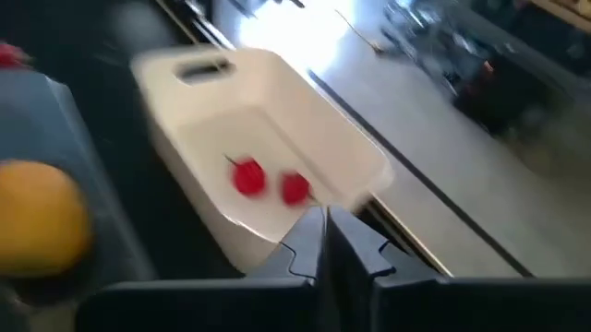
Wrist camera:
If the white basket seen at (251, 112) is your reference, is the red berry seen at (296, 188) up or down in this image?
A) up
B) down
Answer: B)
Would you say the red berry seen at (296, 188) is narrower than 1 centimeter?
A) No
B) Yes
Answer: A)
